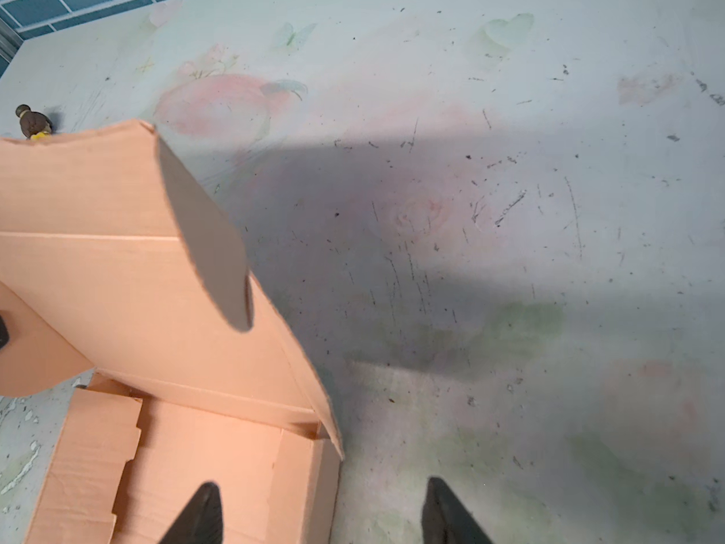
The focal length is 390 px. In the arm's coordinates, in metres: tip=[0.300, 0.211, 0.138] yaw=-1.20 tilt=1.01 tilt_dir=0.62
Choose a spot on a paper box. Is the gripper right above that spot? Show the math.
Paper box: at (89, 243)
Going straight down, the gripper lands at: (403, 500)
Offset right in the image ≈ -0.064 m
Offset up in the image ≈ 0.069 m
Image right, in the arm's axes = (cos(yaw), sin(yaw)) = (cos(-1.20), sin(-1.20)) = (0.362, -0.932)
Image up, in the arm's axes = (-sin(yaw), cos(yaw)) = (0.932, 0.362)
Move = offset right × image right + offset up × image up = -0.064 × (0.362, -0.932) + 0.069 × (0.932, 0.362) = (0.041, 0.085) m
New position = tip + move = (0.300, 0.211) + (0.041, 0.085) = (0.341, 0.296) m
Distance to move = √(0.041² + 0.085²) = 0.094 m
Lined up (within 0.02 m)? 0.094 ≥ 0.02, so no
